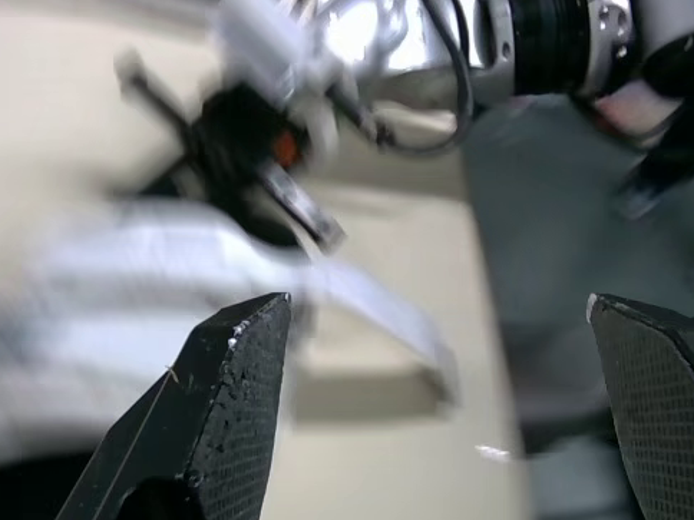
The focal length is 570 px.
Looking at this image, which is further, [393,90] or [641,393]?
[393,90]

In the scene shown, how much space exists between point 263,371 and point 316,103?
0.602 ft

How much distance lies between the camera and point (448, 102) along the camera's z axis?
1.034 feet

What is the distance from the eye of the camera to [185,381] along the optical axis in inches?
2.77

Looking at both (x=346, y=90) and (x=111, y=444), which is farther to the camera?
(x=346, y=90)

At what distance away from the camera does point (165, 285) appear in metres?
0.219

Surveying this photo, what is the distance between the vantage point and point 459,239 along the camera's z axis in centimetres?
34.2

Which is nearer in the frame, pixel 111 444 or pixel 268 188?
pixel 111 444

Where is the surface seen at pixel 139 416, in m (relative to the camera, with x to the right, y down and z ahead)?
(-0.024, 0.018, 0.067)

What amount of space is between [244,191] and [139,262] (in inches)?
2.45

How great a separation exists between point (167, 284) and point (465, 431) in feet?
0.492

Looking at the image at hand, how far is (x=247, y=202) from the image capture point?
267 millimetres

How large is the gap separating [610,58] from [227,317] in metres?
0.283

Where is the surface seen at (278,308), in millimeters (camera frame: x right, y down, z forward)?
(-12, 9, 100)

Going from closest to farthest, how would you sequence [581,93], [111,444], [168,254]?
[111,444] → [168,254] → [581,93]

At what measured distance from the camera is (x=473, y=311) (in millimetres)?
307

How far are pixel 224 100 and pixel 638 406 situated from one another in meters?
0.212

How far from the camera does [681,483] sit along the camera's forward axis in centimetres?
6.9

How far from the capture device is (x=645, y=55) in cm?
28.6

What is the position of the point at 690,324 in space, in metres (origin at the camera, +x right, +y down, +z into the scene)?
(0.050, 0.009, 0.078)

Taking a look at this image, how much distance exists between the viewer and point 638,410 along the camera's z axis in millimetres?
82

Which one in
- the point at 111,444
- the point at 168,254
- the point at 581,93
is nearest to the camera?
the point at 111,444

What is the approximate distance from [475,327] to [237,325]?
23.8 centimetres
